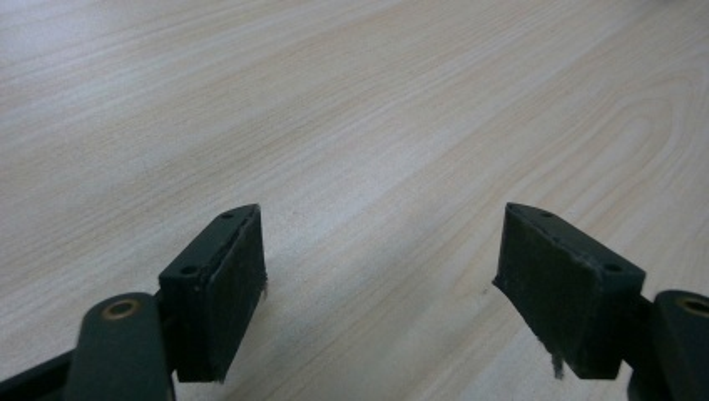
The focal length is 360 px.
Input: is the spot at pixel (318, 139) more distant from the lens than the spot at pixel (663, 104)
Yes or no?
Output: no
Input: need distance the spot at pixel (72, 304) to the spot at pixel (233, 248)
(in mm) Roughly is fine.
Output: 61
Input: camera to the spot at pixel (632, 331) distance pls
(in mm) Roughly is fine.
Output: 67
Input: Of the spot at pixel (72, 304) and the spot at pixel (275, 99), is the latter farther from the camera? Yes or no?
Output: yes
